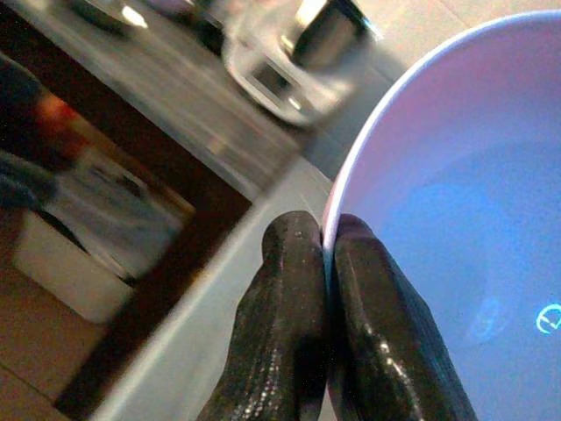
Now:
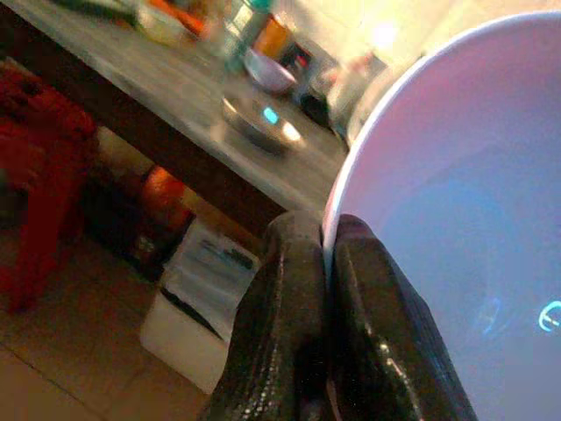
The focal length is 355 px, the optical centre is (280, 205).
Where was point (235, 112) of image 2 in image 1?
out of view
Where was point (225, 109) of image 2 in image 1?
out of view
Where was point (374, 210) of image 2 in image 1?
moved
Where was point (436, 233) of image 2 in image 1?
moved
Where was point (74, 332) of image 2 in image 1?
out of view
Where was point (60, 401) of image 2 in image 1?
out of view
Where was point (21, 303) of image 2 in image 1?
out of view
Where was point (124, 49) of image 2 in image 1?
out of view
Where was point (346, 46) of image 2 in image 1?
out of view
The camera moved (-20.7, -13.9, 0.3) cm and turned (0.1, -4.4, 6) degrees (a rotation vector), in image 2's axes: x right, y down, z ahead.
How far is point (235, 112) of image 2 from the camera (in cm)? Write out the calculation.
Same point in image 1: out of view, so can't triangulate
Depth ≈ 54.3 cm
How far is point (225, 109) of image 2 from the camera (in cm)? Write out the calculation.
Same point in image 1: out of view, so can't triangulate
Depth ≈ 56.1 cm
